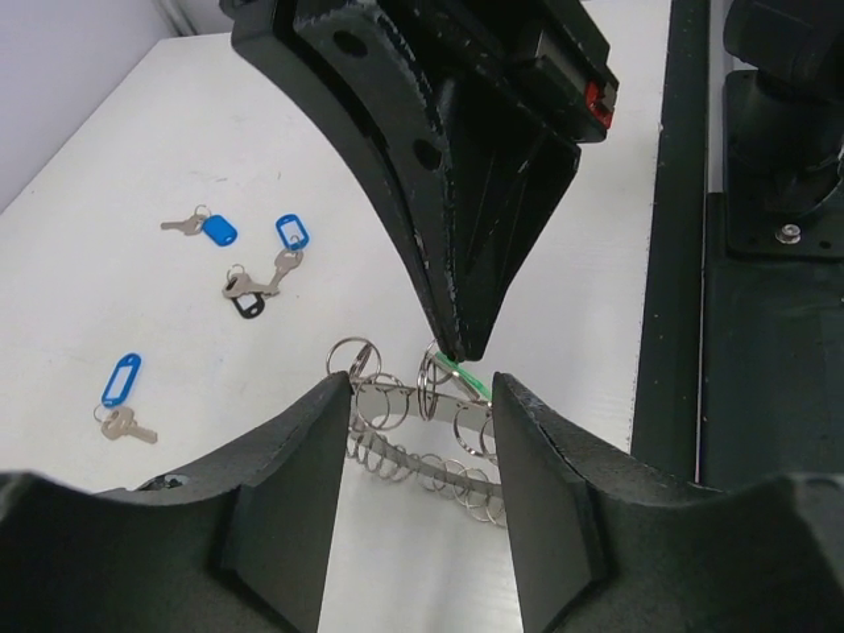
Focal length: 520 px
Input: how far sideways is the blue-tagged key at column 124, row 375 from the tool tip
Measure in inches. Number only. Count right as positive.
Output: -9.4
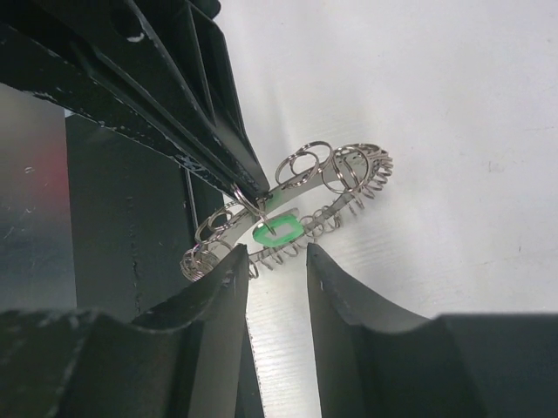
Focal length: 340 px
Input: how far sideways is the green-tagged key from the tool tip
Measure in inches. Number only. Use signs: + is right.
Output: +0.2
